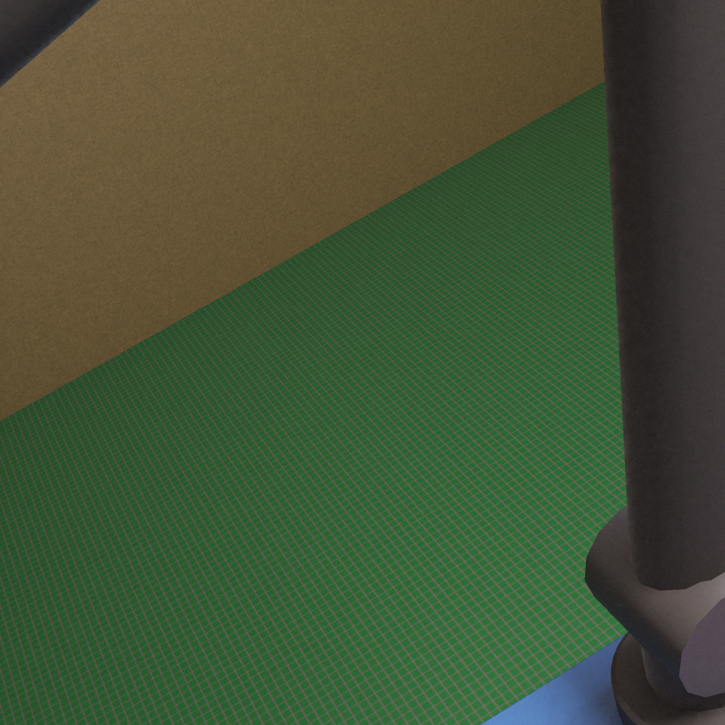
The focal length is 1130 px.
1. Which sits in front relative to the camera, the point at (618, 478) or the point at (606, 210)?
the point at (618, 478)
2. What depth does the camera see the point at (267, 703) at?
2.06 meters
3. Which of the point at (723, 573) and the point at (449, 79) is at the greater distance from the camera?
the point at (449, 79)
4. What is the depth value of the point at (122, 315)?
3.08 meters
